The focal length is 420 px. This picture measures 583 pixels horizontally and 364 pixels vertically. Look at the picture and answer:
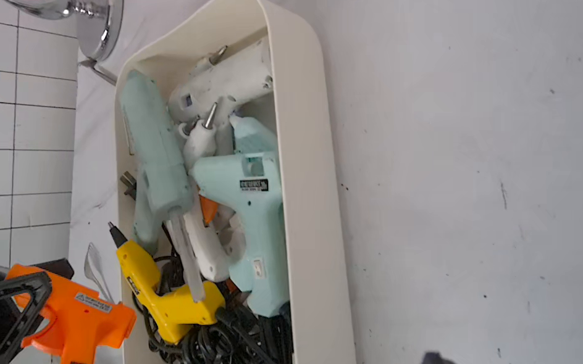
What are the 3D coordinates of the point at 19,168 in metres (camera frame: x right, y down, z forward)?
(-0.532, -0.023, 0.734)

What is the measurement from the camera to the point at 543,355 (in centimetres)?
26.1

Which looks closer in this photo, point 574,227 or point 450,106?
point 574,227

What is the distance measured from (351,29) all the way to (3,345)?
0.323 meters

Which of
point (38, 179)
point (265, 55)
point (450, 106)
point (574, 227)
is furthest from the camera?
point (38, 179)

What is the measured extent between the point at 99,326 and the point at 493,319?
0.253m

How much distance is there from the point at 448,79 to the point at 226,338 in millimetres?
257

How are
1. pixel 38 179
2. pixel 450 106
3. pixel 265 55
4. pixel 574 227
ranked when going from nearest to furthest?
pixel 574 227 → pixel 450 106 → pixel 265 55 → pixel 38 179

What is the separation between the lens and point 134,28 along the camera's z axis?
0.577 metres

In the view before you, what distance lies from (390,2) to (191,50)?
187 millimetres

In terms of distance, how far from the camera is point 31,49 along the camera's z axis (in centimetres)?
71.1

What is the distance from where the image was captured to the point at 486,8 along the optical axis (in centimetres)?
27.1

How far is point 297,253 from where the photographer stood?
11.11 inches

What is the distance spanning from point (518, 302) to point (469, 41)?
0.148 meters

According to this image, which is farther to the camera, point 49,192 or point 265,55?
point 49,192

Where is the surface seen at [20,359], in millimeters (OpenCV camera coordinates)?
(-492, 301, 704)

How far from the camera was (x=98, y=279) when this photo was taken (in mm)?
663

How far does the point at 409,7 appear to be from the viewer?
30.2 cm

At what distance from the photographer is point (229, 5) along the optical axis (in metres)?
0.332

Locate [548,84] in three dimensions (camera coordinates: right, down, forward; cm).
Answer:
(13.8, -5.2, 25.3)

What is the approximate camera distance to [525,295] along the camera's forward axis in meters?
0.265

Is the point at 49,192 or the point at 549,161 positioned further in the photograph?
the point at 49,192

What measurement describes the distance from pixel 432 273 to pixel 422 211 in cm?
3.8
